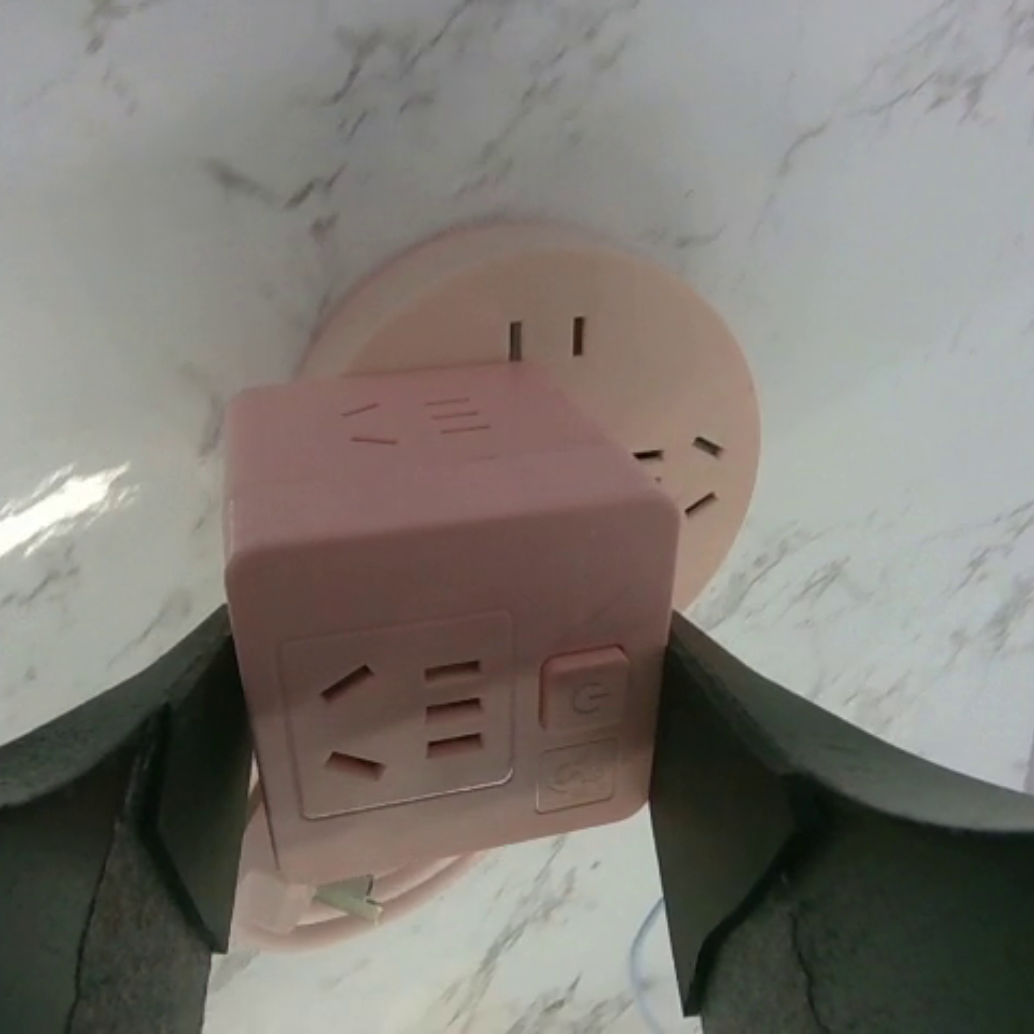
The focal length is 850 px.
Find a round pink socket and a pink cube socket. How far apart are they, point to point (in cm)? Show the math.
Round pink socket: pixel (625, 378), depth ≈ 16.8 cm
Pink cube socket: pixel (440, 636), depth ≈ 10.9 cm
Gap across the image ≈ 5.6 cm
Depth gap = 16.8 − 10.9 = 5.9 cm
Distance = √(gap across the image² + depth gap²) = √(5.6² + 5.9²) = 8.1 cm
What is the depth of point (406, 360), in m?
0.157
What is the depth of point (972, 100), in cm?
20.6
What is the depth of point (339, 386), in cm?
15.2
